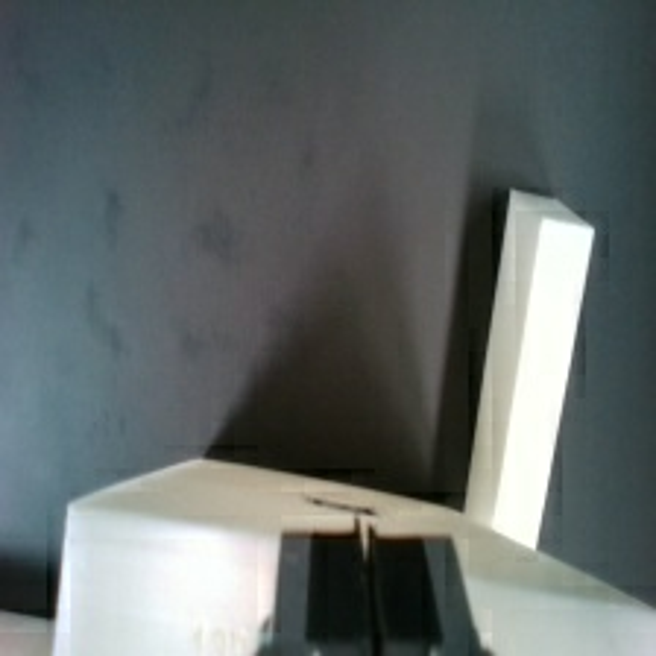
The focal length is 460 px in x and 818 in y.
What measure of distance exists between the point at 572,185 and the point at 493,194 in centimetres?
3.4

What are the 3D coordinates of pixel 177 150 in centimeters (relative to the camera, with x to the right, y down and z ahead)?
(-6.5, -4.0, 19.2)

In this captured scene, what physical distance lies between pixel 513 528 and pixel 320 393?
3.54 inches

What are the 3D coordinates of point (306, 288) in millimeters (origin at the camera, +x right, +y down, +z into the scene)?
(-12, -9, 205)

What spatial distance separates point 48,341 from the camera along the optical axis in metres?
0.206

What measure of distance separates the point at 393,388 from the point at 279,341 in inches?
2.15

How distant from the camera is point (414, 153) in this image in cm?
19.6

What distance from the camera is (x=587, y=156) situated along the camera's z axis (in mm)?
198

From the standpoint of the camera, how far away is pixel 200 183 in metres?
0.195

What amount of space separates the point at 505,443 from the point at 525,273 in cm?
4.0

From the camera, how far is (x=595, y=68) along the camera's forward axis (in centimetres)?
19.2

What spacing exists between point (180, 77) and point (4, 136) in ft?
0.242

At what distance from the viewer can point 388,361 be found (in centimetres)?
21.3

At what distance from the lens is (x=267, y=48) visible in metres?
0.186

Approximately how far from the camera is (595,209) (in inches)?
7.99

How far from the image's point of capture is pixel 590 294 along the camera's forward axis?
0.210m

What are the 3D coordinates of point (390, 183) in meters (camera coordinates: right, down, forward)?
(0.025, -0.034, 0.198)
